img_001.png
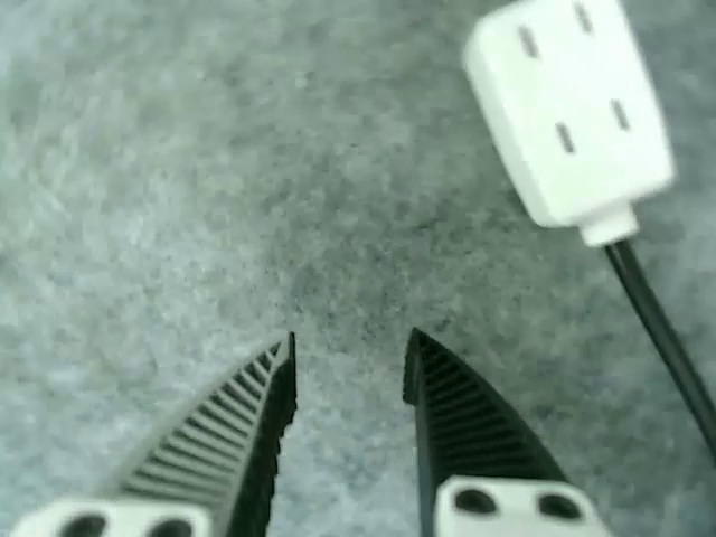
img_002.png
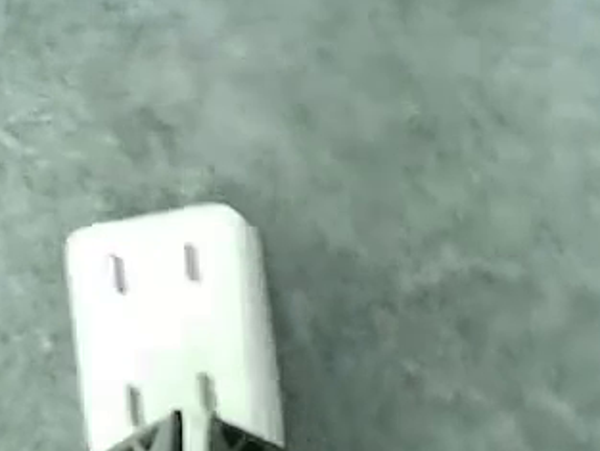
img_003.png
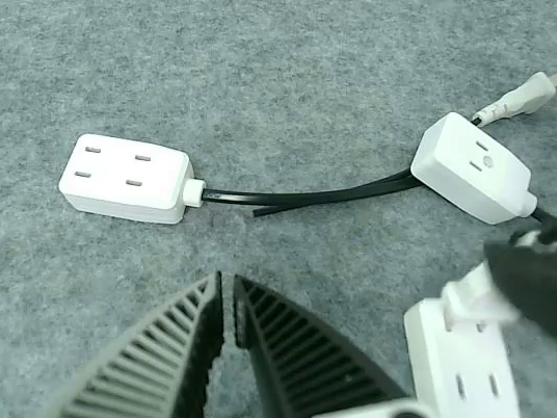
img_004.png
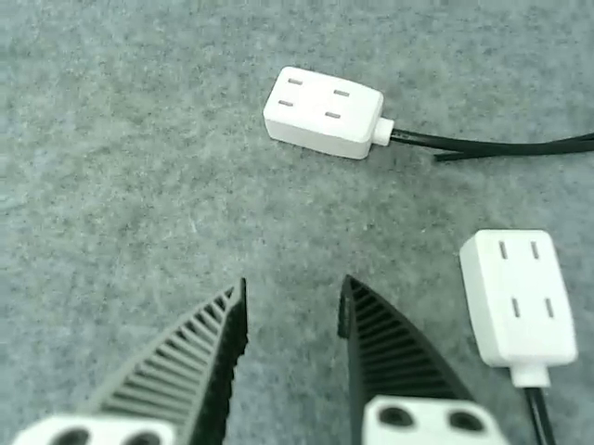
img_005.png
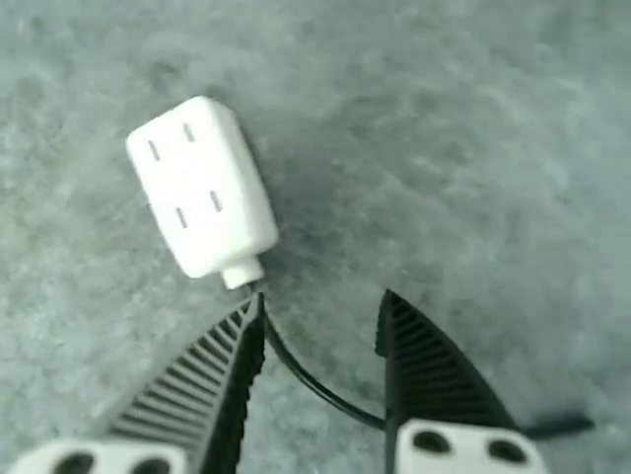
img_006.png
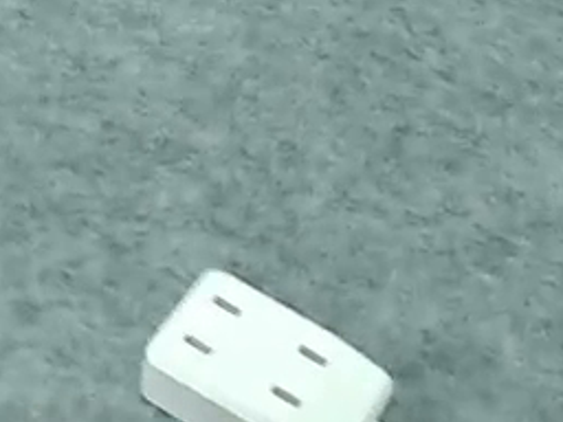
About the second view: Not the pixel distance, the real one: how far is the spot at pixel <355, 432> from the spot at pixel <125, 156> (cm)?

6.8 centimeters

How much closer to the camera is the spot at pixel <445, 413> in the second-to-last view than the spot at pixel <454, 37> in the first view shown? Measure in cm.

4.5 centimeters

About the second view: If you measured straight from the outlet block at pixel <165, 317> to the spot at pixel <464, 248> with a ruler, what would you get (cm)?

6.2 centimeters

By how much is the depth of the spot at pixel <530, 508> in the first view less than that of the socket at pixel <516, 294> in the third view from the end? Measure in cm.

7.7 centimeters

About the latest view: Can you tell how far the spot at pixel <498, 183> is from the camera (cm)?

29.8 centimeters

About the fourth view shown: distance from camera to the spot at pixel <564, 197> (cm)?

18.5 centimeters

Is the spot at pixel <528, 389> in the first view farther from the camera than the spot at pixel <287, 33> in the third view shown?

no

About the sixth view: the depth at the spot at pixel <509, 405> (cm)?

24.5 centimeters

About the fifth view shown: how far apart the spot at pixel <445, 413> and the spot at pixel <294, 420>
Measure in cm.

8.0 centimeters

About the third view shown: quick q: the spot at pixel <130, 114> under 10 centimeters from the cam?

no

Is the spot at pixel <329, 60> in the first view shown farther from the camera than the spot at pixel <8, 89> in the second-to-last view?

no

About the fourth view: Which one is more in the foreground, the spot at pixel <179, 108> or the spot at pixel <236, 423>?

the spot at pixel <236, 423>

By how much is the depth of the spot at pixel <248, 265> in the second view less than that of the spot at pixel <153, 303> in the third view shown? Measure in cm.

5.0 centimeters

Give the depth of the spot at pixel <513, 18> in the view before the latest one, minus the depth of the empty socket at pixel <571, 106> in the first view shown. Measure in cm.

3.9 centimeters

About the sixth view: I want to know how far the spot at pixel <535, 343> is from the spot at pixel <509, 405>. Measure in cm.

2.3 centimeters

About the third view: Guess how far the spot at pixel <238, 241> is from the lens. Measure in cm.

20.3 centimeters

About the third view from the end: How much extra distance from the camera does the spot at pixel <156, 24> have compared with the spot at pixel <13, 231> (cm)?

4.9 centimeters

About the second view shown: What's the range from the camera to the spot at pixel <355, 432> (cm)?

15.6 centimeters

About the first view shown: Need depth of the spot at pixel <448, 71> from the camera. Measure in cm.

12.9 centimeters

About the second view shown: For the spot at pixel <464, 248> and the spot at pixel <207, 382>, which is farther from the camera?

the spot at pixel <464, 248>

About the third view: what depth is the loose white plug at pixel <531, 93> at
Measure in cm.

23.7 centimeters

